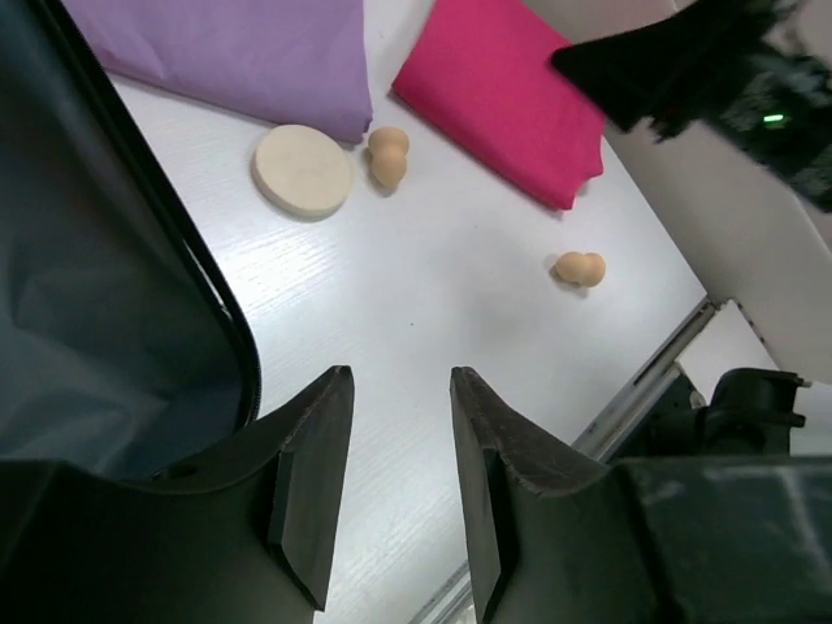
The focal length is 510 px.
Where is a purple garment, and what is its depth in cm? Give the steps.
Pixel: (281, 61)
Edges: (113, 71), (365, 71)
Apparent span = 365 - 113 = 252 px
Actual span ≈ 21.8 cm
Depth = focal length · actual span / apparent span = 510 · 21.8 / 252 = 44.1 cm
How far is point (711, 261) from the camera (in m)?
0.726
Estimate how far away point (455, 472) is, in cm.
43.4
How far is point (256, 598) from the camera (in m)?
0.070
